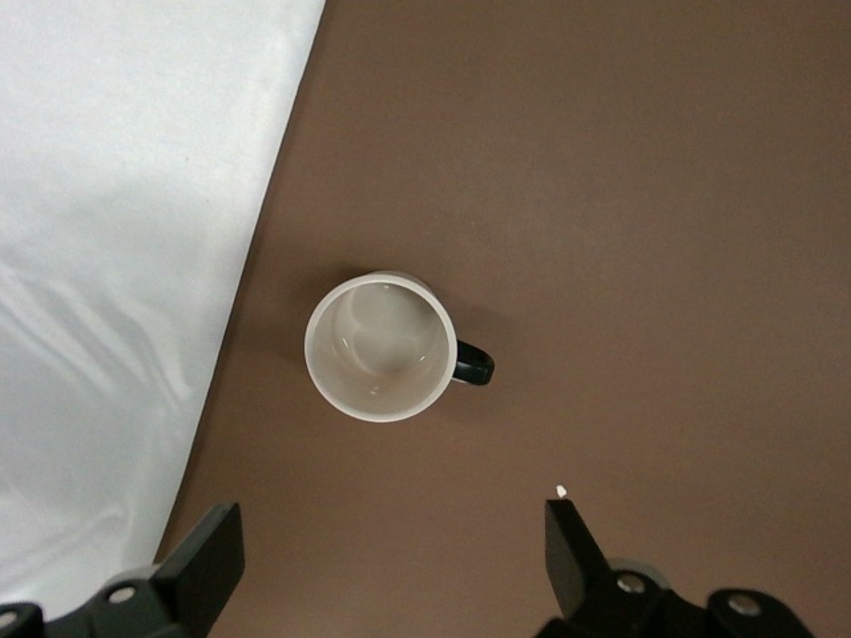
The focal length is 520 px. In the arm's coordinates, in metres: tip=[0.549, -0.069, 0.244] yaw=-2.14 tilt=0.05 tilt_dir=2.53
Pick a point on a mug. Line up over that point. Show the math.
Mug: pixel (379, 350)
Spot straight below the gripper: (412, 345)
Error right in the image: about -0.026 m
Error up in the image: about -0.004 m
Image right, in the arm's axes = (cos(yaw), sin(yaw)) = (cos(-2.14), sin(-2.14)) = (-0.539, -0.842)
Image up, in the arm's axes = (-sin(yaw), cos(yaw)) = (0.842, -0.539)
Move = error right * image right + error up * image up = -0.026 * (-0.539, -0.842) + (-0.004) * (0.842, -0.539) = (0.011, 0.024) m
Goal = tip + move = (0.549, -0.069) + (0.011, 0.024) = (0.560, -0.045) m
Distance to move = sqrt(0.011^2 + 0.024^2) = 0.026 m
Lined up before moving (within 0.02 m)? 0.026 >= 0.02, so no
